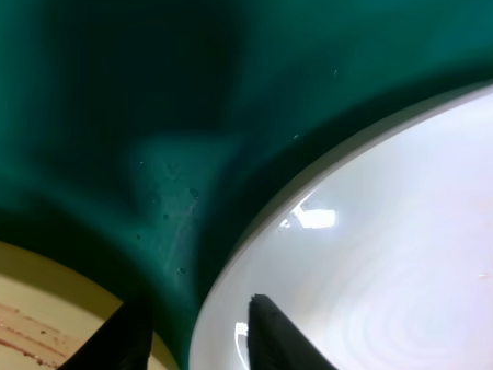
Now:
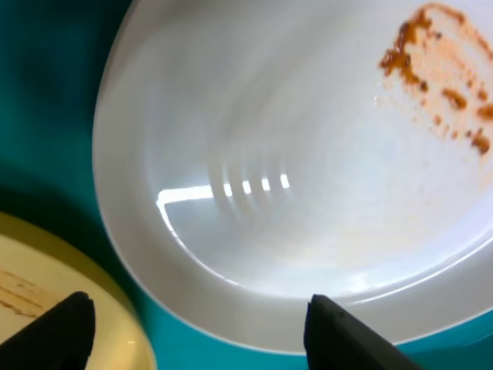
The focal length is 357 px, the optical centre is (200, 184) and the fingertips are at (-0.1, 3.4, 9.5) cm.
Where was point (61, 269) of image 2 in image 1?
[93, 322]
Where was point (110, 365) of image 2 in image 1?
out of view
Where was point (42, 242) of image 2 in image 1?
[68, 286]
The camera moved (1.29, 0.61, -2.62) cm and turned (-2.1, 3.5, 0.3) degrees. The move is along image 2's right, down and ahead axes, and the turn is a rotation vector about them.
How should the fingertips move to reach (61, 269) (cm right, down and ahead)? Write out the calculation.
Match in image 1: (93, 322)
Lens distortion: small
Corrected for the turn = (93, 322) rotated by (2.1, -3.5, -0.3) degrees = (71, 310)
Parallax in y = 310 - 269 = 41 px
Pixels from centre = 310 - 184 = 126 px
Depth = (focal length × move down - pixels from centre × move ahead) / parallax = (357 × 0.61 - 126 × (-2.62)) / 41 = (217.77 - (-330.12)) / 41 = 547.89 / 41 = 13.4 cm
Right of the camera = (x - centre x) × depth / focal length = (61 - 200) × 13.4 / 357 = -5.2 cm
Down from the camera = (y - centre y) × depth / focal length = (269 - 184) × 13.4 / 357 = 3.2 cm
Offset = (right, down, depth) - fingertips = (-5.2, 3.2, 13.4) - (-0.1, 3.4, 9.5) = (-5.1, -0.2, 3.9) cm
Is that point where the fingertips would close? no
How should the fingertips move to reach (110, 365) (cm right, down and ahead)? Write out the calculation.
Match in image 1: out of view, so can't triangulate
Estimated depth ≈ 19.0 cm
Right of the camera = (x - centre x) × depth / focal length = (110 - 200) × 19.0 / 357 = -4.8 cm
Down from the camera = (y - centre y) × depth / focal length = (365 - 184) × 19.0 / 357 = 9.6 cm
Offset = (right, down, depth) - fingertips = (-4.8, 9.6, 19.0) - (-0.1, 3.4, 9.5) = (-4.7, 6.2, 9.5) cm
Is that point where the fingertips would close? no
